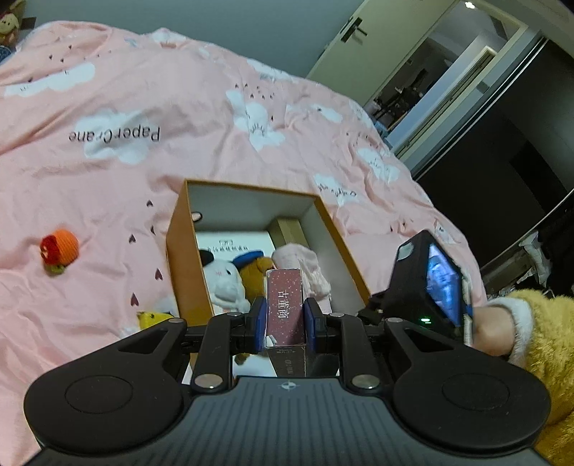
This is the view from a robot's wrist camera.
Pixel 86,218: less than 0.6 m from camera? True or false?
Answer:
true
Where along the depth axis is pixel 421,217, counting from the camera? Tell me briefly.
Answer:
Around 0.64 m.
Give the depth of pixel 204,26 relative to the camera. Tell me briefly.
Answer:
Around 1.23 m.
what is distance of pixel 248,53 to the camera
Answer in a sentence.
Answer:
It's roughly 1.52 m from the lens.
